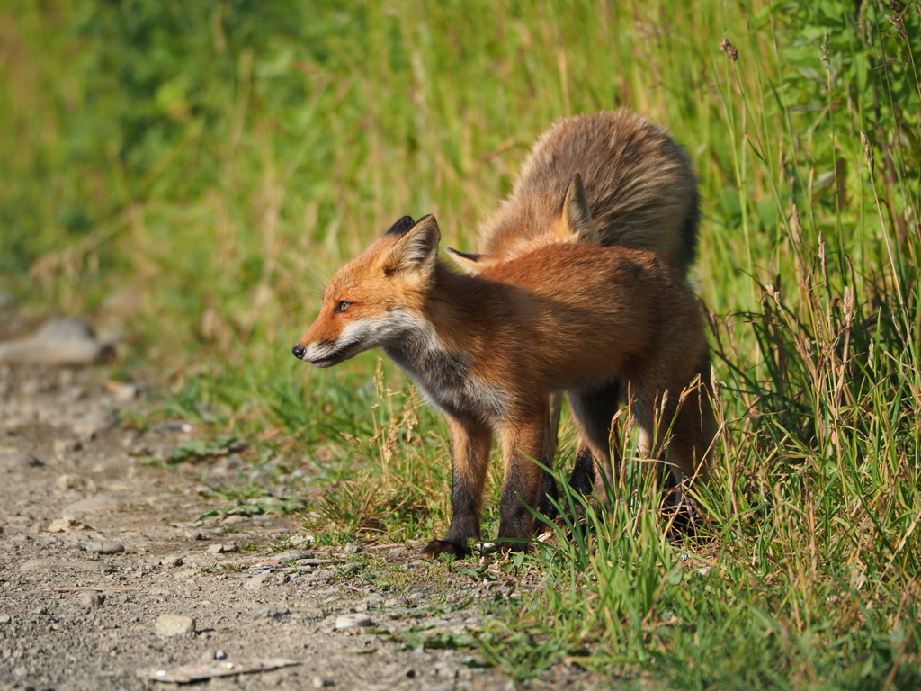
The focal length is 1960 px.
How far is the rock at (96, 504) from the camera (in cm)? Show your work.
Edges: (62, 511), (123, 500)
Actual span ≈ 32.5 cm
Apparent span = √((123 - 62)² + (511 - 500)²) = 62 px
Distance from the camera = focal length × actual span / apparent span = 1960 × 32.5 / 62 = 1027.4 cm
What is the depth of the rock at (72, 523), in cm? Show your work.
Edges: (45, 530), (92, 527)
Actual span ≈ 22.7 cm
Apparent span = √((92 - 45)² + (530 - 527)²) = 47 px
Distance from the camera = focal length × actual span / apparent span = 1960 × 22.7 / 47 = 946.6 cm
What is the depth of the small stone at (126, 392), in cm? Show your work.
Edges: (104, 385), (143, 390)
Actual span ≈ 29.3 cm
Apparent span = √((143 - 104)² + (390 - 385)²) = 39 px
Distance from the camera = focal length × actual span / apparent span = 1960 × 29.3 / 39 = 1472.5 cm
